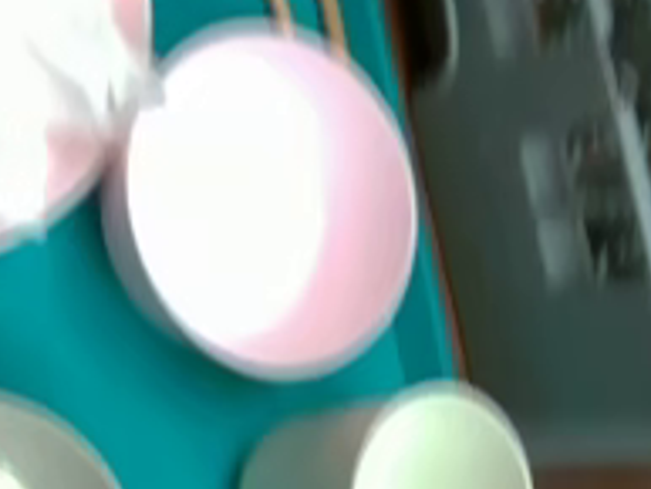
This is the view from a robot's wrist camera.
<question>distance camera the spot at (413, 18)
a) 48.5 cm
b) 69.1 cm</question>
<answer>a</answer>
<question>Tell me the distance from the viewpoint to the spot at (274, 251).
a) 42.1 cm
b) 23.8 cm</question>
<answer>a</answer>
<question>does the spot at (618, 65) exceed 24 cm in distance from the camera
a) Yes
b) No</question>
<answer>a</answer>
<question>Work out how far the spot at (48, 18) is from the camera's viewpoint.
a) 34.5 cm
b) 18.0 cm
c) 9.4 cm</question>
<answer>a</answer>
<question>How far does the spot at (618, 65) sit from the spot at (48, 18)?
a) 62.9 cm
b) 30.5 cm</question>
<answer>b</answer>
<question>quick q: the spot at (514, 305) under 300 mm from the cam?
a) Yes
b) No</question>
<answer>b</answer>
